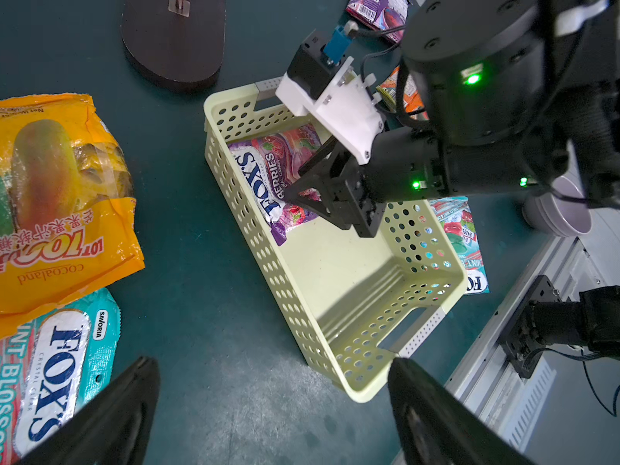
[request] remaining fingertip advance to the yellow bag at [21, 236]?
[reply] 11.3 cm
[request] Left or right: where is the yellow bag relative to the jaws?
[reply] left
